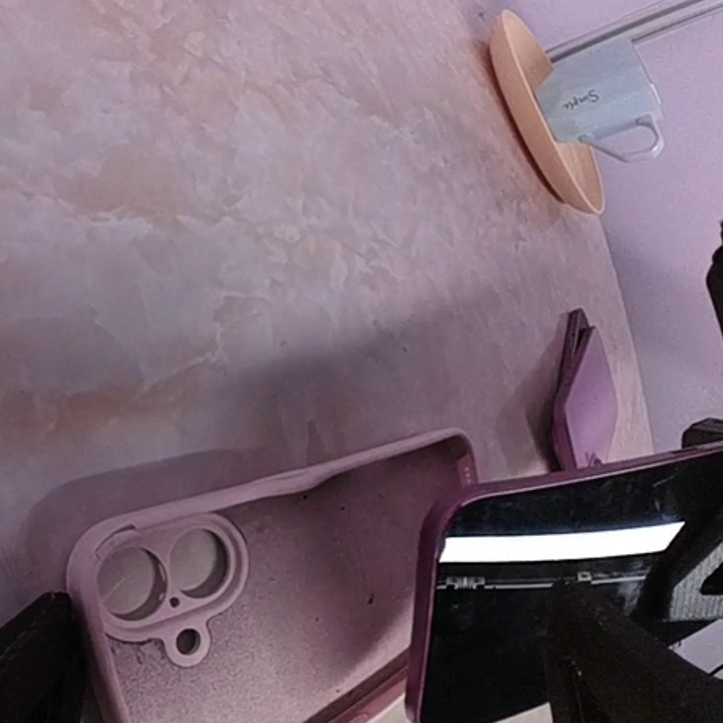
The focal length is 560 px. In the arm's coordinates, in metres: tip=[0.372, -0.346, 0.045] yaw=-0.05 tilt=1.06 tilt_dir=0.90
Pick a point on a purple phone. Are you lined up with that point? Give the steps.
Purple phone: pixel (500, 542)
Going straight down, the gripper lands at: (203, 608)
Gap right in the image ≈ 0.045 m
Gap up in the image ≈ 0.013 m
Image right, in the arm's axes = (cos(yaw), sin(yaw)) = (cos(-0.05), sin(-0.05)) = (0.999, -0.050)
Image up, in the arm's axes = (-sin(yaw), cos(yaw)) = (0.050, 0.999)
Move = gap right × image right + gap up × image up = 0.045 × (0.999, -0.050) + 0.013 × (0.050, 0.999) = (0.046, 0.011) m
New position = tip + move = (0.372, -0.346) + (0.046, 0.011) = (0.418, -0.335) m
Distance to move = √(0.046² + 0.011²) = 0.047 m
Lined up (within 0.02 m)? 0.047 ≥ 0.02, so no
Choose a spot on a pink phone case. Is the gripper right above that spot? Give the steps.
Pink phone case: pixel (437, 523)
Going straight down, the gripper lands at: (203, 608)
Gap right in the image ≈ 0.031 m
Gap up in the image ≈ 0.019 m
Image right, in the arm's axes = (cos(yaw), sin(yaw)) = (cos(-0.05), sin(-0.05)) = (0.999, -0.050)
Image up, in the arm's axes = (-sin(yaw), cos(yaw)) = (0.050, 0.999)
Move = gap right × image right + gap up × image up = 0.031 × (0.999, -0.050) + 0.019 × (0.050, 0.999) = (0.032, 0.017) m
New position = tip + move = (0.372, -0.346) + (0.032, 0.017) = (0.404, -0.329) m
Distance to move = √(0.032² + 0.017²) = 0.036 m
Lined up (within 0.02 m)? 0.036 ≥ 0.02, so no
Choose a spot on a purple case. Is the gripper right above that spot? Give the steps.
Purple case: pixel (583, 416)
Going straight down, the gripper lands at: (203, 608)
Gap right in the image ≈ 0.244 m
Gap up in the image ≈ 0.073 m
Image right, in the arm's axes = (cos(yaw), sin(yaw)) = (cos(-0.05), sin(-0.05)) = (0.999, -0.050)
Image up, in the arm's axes = (-sin(yaw), cos(yaw)) = (0.050, 0.999)
Move = gap right × image right + gap up × image up = 0.244 × (0.999, -0.050) + 0.073 × (0.050, 0.999) = (0.247, 0.061) m
New position = tip + move = (0.372, -0.346) + (0.247, 0.061) = (0.619, -0.285) m
Distance to move = √(0.247² + 0.061²) = 0.254 m
Lined up (within 0.02 m)? 0.254 ≥ 0.02, so no
